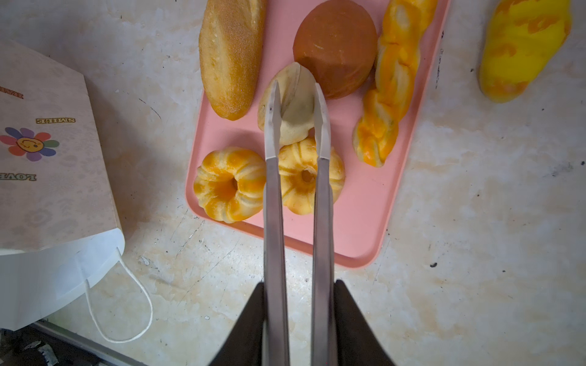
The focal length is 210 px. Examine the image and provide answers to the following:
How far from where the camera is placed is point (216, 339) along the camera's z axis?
302mm

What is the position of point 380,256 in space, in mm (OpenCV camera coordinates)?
(105, 92, 258)

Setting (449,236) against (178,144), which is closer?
(449,236)

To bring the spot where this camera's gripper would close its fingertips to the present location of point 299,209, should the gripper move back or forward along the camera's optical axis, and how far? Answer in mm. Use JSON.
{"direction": "forward", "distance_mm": 130}

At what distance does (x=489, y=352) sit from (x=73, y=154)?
53.1 centimetres

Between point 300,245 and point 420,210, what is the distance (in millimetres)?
153

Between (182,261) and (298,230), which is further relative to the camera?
(182,261)

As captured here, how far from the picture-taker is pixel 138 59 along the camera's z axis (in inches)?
12.01

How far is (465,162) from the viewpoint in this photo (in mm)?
237

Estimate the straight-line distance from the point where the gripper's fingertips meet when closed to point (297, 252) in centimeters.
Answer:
18.6

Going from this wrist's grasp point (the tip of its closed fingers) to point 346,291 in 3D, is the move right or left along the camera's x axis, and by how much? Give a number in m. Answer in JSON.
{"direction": "right", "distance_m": 0.022}

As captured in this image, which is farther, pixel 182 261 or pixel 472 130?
pixel 182 261

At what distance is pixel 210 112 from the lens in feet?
0.934

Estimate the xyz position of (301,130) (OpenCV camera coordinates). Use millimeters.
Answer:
(4, -42, 193)

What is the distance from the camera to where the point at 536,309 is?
9.09 inches

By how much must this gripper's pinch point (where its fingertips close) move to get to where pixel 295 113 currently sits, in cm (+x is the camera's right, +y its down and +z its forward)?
(-0.1, -10.5, 9.1)

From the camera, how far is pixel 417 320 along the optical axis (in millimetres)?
253

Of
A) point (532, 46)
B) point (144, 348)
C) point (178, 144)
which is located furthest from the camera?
point (144, 348)

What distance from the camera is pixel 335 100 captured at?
0.841 ft

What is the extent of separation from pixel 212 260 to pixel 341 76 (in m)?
0.283

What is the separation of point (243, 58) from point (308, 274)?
0.856 ft

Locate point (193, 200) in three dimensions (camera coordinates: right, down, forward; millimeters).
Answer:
(-147, 28, 291)

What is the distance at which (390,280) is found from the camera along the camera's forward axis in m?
0.257

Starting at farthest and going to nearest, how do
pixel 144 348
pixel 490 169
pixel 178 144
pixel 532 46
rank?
1. pixel 144 348
2. pixel 178 144
3. pixel 490 169
4. pixel 532 46

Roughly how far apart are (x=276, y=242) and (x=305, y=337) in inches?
9.96

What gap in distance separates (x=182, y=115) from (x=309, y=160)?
0.205 m

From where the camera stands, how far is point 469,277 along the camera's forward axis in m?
0.241
